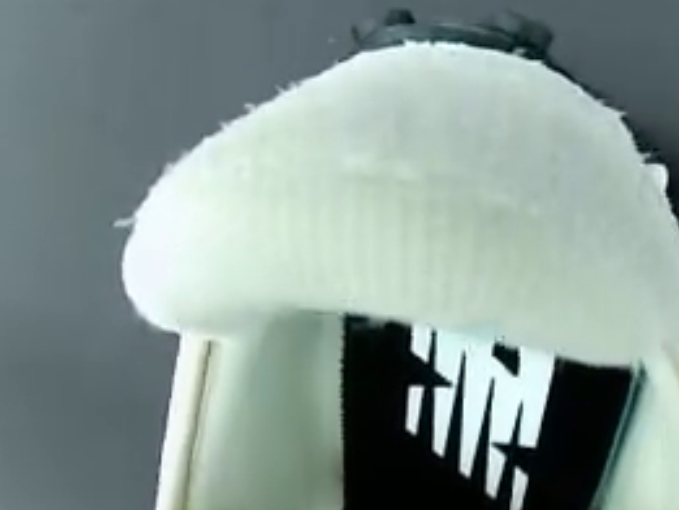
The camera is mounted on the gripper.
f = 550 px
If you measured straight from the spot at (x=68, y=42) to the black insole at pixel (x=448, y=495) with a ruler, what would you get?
Around 19.2 cm.
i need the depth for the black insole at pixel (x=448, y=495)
10.5 cm or so.
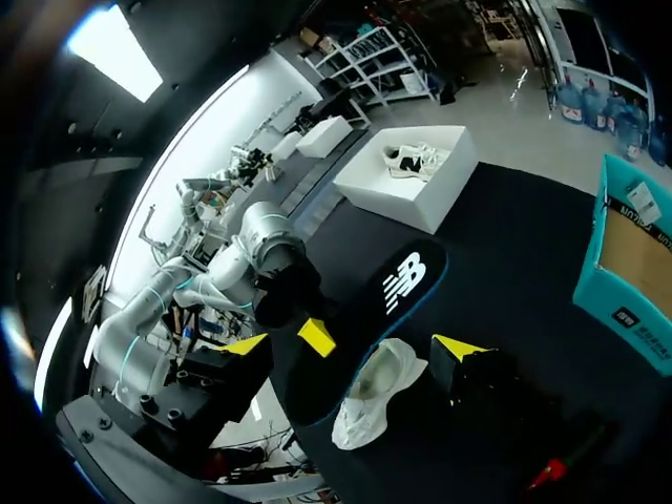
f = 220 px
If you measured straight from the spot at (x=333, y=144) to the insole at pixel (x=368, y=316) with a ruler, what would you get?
Around 122.0 cm.
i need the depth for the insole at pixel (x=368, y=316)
55.3 cm or so.
